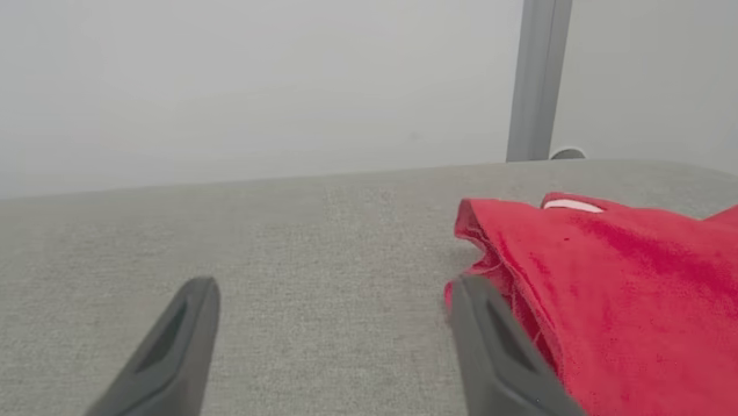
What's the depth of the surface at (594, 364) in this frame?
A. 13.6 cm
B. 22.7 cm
B
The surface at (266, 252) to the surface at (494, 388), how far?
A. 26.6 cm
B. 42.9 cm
A
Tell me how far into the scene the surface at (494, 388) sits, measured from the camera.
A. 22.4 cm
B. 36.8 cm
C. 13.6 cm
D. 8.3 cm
D
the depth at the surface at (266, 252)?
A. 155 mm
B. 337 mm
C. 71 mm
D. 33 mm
B
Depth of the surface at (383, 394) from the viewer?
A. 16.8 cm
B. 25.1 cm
B
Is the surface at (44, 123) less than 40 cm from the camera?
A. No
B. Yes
A
